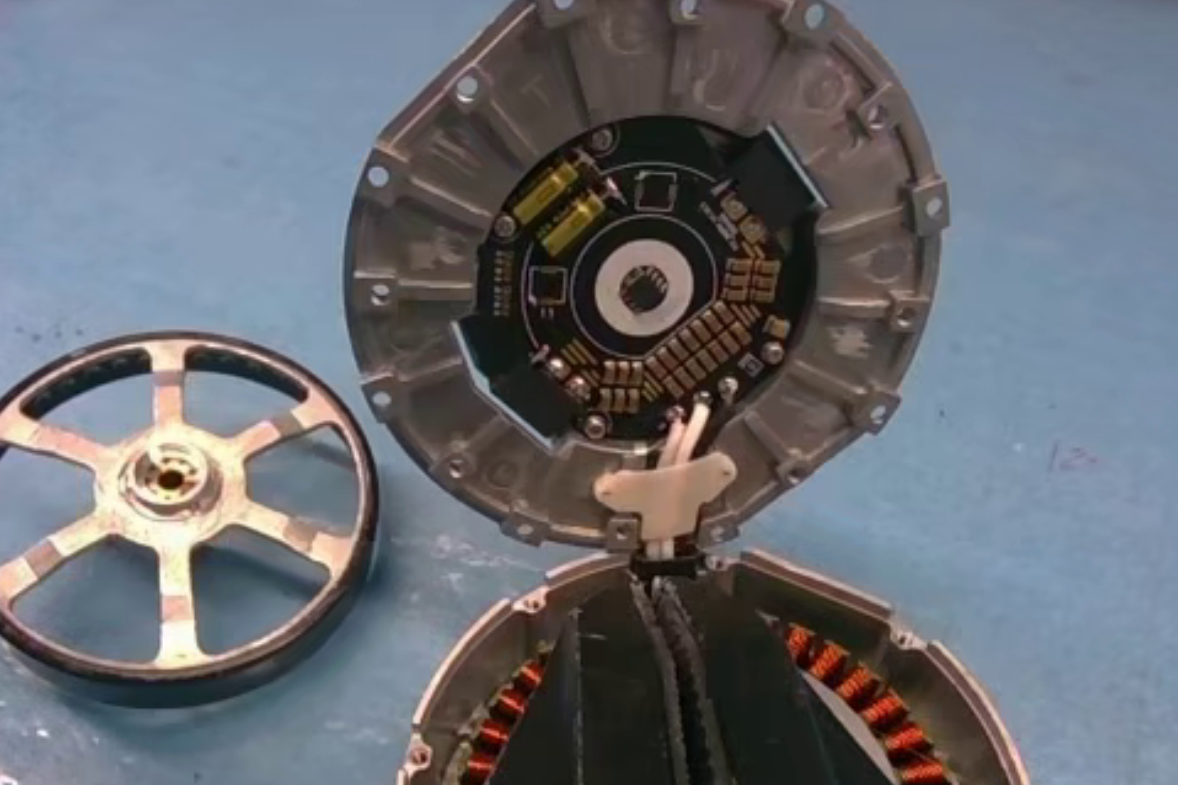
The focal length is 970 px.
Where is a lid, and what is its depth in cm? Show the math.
Position in the image: (643, 237)
Edges: (428, 473), (871, 47)
Size in the image = sqrt((871 - 428)**2 + (473 - 47)**2) = 615 px
Physical size ~ 9.2 cm
Depth = focal length * physical size / size in the image = 970 * 9.2 / 615 = 14.5 cm
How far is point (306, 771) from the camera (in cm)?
19.6
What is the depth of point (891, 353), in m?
0.160
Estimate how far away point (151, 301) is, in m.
0.309
